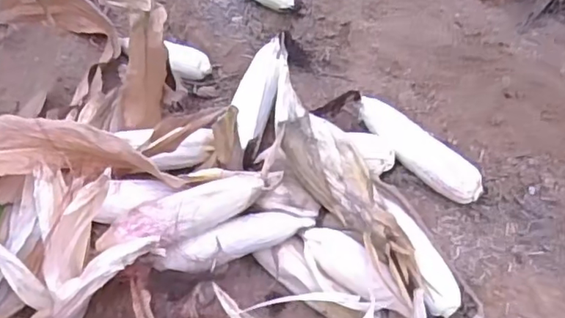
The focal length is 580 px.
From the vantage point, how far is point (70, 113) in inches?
35.43

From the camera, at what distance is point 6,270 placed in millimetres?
719

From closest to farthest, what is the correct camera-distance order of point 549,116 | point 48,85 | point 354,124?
point 549,116 < point 354,124 < point 48,85

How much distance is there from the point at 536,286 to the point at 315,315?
0.943 ft

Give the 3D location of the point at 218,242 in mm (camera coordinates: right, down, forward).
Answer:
(-80, 105, 727)

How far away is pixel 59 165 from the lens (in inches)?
30.14

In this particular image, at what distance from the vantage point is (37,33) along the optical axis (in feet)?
3.635

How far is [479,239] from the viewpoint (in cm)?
76.0

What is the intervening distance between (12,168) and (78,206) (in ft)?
0.479

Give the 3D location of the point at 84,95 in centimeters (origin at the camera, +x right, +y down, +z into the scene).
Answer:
(-31.9, -10.2, 93.7)

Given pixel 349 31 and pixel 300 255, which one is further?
pixel 349 31

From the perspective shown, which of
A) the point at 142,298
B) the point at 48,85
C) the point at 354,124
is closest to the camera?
the point at 142,298

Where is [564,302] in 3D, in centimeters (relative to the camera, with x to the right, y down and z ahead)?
(34.2, 17.5, 70.4)

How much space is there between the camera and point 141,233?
710 mm

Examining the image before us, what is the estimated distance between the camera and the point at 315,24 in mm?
982

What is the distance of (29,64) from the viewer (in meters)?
1.048

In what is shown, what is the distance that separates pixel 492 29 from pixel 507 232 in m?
0.372

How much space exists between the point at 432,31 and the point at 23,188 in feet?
2.127

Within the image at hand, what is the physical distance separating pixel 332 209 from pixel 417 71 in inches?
11.60

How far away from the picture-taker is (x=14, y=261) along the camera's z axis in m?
0.722

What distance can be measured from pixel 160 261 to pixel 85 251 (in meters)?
0.097

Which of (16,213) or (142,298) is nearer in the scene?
(142,298)

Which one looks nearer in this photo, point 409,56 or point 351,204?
point 351,204
